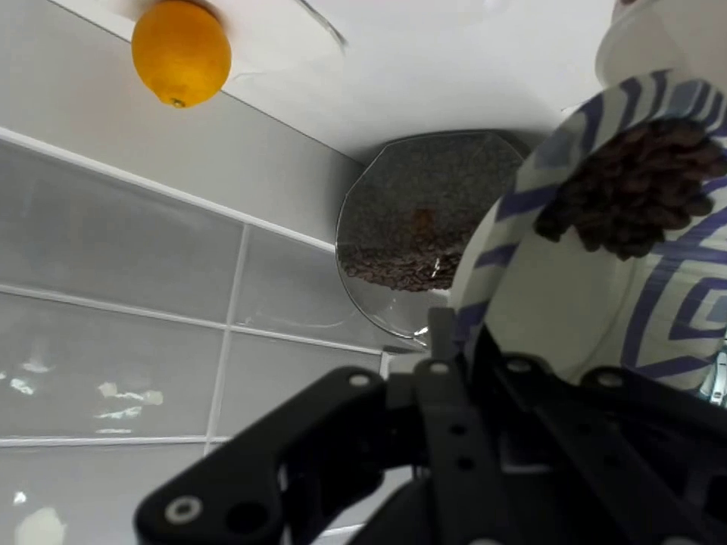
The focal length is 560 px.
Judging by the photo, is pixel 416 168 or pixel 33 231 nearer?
pixel 33 231

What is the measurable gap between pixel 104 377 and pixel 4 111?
200 mm

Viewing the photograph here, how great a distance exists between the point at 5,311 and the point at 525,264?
1.170 ft

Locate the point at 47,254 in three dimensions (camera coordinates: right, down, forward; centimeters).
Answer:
(-22.5, -1.3, 39.2)

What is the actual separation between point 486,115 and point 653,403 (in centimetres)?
39.0

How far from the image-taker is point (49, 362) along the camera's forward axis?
39.4 centimetres

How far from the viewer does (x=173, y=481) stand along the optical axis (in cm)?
9.1

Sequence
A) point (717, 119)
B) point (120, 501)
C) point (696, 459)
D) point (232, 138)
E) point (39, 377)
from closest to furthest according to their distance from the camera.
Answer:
point (696, 459)
point (717, 119)
point (39, 377)
point (120, 501)
point (232, 138)

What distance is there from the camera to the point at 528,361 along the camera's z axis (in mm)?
130

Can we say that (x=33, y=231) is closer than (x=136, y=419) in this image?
Yes

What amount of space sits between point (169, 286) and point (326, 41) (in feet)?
0.765

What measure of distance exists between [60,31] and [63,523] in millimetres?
354

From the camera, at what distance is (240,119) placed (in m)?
0.499

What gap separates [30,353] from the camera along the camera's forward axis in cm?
38.5

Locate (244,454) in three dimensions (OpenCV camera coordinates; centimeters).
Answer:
(-2.1, 3.2, 9.6)

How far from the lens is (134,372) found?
0.441m

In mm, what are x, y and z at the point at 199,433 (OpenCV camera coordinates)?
(-144, 142, 486)

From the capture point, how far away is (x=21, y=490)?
38.1cm

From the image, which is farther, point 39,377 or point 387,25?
point 39,377

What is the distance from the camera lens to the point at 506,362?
130 millimetres

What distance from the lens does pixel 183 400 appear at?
47.4 centimetres

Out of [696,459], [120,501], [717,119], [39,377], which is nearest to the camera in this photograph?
[696,459]

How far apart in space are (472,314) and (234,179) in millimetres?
396
